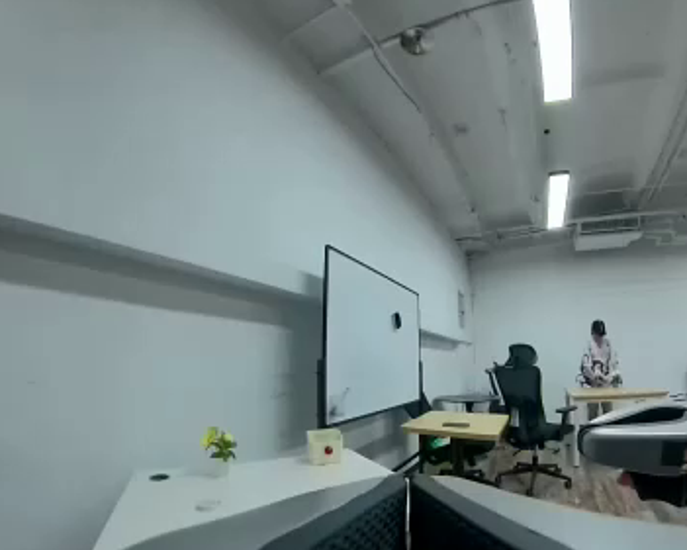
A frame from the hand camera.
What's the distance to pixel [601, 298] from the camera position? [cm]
366.0cm.
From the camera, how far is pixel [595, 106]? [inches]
85.9in.
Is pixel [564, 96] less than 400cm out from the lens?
Yes.
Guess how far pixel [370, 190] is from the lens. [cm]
248.7cm.
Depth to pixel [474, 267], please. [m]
5.296m.
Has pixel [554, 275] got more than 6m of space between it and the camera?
No.
